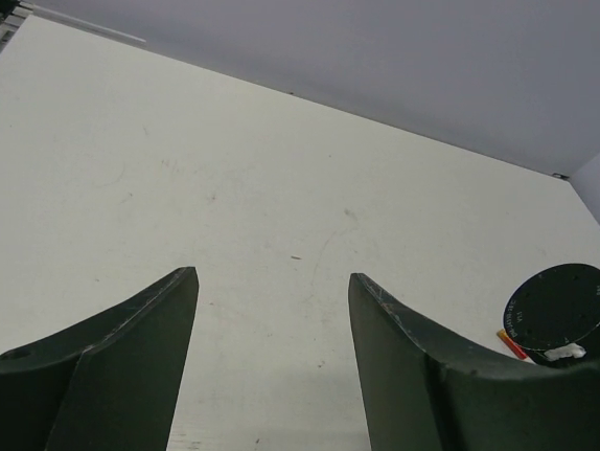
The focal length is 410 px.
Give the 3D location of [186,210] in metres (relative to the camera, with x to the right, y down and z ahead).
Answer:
(-0.129, -0.017, 0.464)

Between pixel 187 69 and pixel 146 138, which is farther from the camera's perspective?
pixel 187 69

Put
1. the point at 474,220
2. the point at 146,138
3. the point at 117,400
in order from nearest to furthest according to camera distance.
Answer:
1. the point at 117,400
2. the point at 146,138
3. the point at 474,220

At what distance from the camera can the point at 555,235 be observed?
0.762 m

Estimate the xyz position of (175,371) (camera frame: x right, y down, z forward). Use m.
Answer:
(-0.038, 0.044, 0.121)

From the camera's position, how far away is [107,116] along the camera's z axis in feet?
1.663

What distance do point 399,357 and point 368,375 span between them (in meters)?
0.034

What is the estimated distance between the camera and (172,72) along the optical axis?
0.619m

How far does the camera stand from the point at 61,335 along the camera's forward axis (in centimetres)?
8.6

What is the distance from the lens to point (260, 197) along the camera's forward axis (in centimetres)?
52.4

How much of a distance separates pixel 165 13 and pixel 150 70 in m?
0.097

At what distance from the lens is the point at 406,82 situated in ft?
2.440

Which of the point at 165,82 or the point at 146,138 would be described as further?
the point at 165,82

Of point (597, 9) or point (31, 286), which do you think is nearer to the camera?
point (31, 286)

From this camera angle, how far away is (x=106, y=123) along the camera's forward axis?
498 mm

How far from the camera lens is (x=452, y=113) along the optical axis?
807 mm

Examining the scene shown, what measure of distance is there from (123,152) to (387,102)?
19.51 inches

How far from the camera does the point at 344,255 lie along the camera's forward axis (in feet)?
1.701

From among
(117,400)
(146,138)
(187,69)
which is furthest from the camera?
(187,69)

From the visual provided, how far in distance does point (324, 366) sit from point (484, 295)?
0.288m

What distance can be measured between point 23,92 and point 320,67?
446 millimetres

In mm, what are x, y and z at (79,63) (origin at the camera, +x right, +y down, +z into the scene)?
(-300, -221, 549)

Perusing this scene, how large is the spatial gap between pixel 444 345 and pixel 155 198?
1.395 feet
